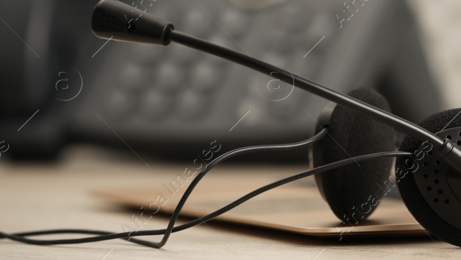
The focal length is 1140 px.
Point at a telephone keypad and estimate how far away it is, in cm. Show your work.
Pixel: (208, 74)
Endpoints: (109, 98), (331, 32)
Span in the image = sqrt((331 - 109)**2 + (98 - 32)**2) = 232 px
Actual span ~ 11.9 cm
Distance = focal length * actual span / span in the image = 1140 * 11.9 / 232 = 58.5 cm
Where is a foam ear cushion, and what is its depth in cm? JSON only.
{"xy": [431, 214], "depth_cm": 37.1}
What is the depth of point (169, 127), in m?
0.569
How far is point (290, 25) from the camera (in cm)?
58.7
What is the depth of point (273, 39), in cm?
58.4
